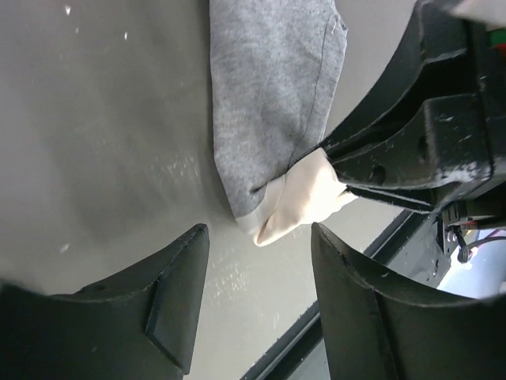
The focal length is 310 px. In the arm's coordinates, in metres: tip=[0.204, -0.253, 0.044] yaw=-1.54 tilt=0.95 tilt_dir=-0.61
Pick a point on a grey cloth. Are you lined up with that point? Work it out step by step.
Grey cloth: pixel (278, 49)
Where the gripper would land if it went straight down: (228, 219)
Offset right in the image ~ 0.027 m
Offset up in the image ~ 0.090 m
Image right, in the arm's axes = (cos(yaw), sin(yaw)) = (cos(-1.54), sin(-1.54)) = (0.031, -1.000)
Image up, in the arm's axes = (-sin(yaw), cos(yaw)) = (1.000, 0.031)
Move = offset right * image right + offset up * image up = 0.027 * (0.031, -1.000) + 0.090 * (1.000, 0.031) = (0.091, -0.024) m
Goal = tip + move = (0.204, -0.253) + (0.091, -0.024) = (0.295, -0.277) m
Length of the move = sqrt(0.091**2 + (-0.024)**2) = 0.094 m
Lined up (within 0.02 m)? 0.094 >= 0.02, so no
